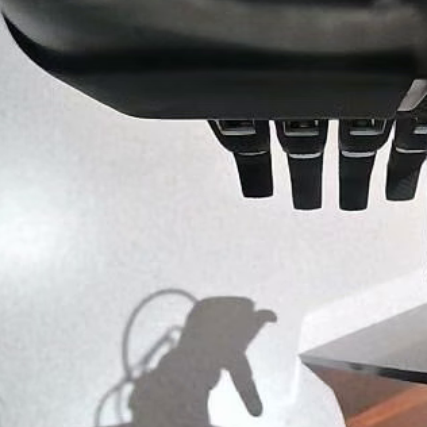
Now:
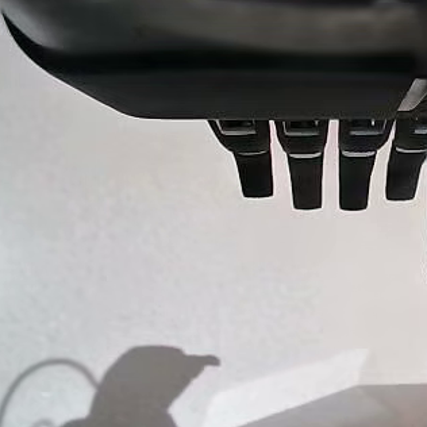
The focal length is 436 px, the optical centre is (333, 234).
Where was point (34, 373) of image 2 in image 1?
[148, 303]
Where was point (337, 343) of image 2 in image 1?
[414, 259]
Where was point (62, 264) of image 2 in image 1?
[151, 209]
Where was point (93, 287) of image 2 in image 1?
[182, 227]
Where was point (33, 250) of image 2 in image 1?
[123, 199]
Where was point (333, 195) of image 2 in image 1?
hidden
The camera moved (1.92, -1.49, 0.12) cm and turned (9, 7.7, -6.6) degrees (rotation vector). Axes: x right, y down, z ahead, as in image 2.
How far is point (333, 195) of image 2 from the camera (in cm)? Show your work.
Same point in image 1: hidden, so can't triangulate
Depth by eye ≈ 88.0 cm
